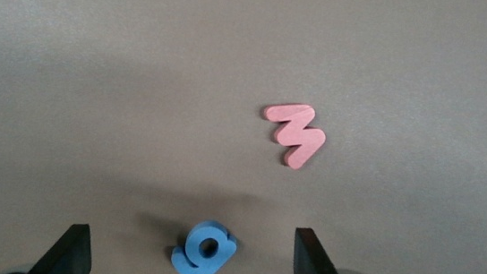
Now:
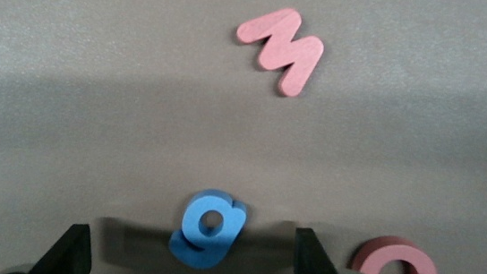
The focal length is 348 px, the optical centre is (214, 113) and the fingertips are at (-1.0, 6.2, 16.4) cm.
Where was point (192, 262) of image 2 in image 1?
out of view
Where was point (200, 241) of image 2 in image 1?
[197, 259]
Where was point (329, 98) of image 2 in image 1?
[319, 175]
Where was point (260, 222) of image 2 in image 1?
[245, 255]
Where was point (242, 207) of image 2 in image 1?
[234, 241]
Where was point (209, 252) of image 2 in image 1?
[201, 269]
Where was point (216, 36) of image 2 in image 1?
[249, 109]
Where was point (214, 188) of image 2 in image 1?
[216, 221]
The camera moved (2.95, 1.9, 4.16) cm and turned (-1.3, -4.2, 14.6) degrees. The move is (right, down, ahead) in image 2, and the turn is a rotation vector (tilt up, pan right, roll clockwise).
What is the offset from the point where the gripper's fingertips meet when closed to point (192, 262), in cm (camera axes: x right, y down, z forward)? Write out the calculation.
In image 1: out of view, so can't triangulate
Estimated depth: about 14.5 cm
Right of the camera = (x - centre x) * depth / focal length = (192 - 214) * 14.5 / 348 = -0.9 cm
Down from the camera = (y - centre y) * depth / focal length = (262 - 113) * 14.5 / 348 = 6.2 cm
From the fingertips = (right, down, depth) - fingertips = (-0.9, 6.2, 14.5) - (-1.0, 6.2, 16.4) = (0.1, 0.0, -1.9) cm
Is that point where the fingertips would close? yes
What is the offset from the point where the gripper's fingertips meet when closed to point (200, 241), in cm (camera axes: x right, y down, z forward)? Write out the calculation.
In image 1: (197, 259)
Lens distortion: small
With the camera's turn undone = (197, 259) rotated by (1.3, 4.2, -14.6) degrees = (258, 247)
Disparity in x = 258 - 200 = 58 px
Pixels from centre = 258 - 214 = 44 px
Depth = (focal length * move right - pixels from centre * move ahead) / disparity = (348 * 2.95 - 44 * 4.16) / 58 = (1026.6 - 183.04) / 58 = 843.56 / 58 = 14.5 cm
Right of the camera = (x - centre x) * depth / focal length = (200 - 214) * 14.5 / 348 = -0.6 cm
Down from the camera = (y - centre y) * depth / focal length = (241 - 113) * 14.5 / 348 = 5.3 cm
From the fingertips = (right, down, depth) - fingertips = (-0.6, 5.3, 14.5) - (-1.0, 6.2, 16.4) = (0.4, -0.9, -1.9) cm
Is that point where the fingertips would close? yes
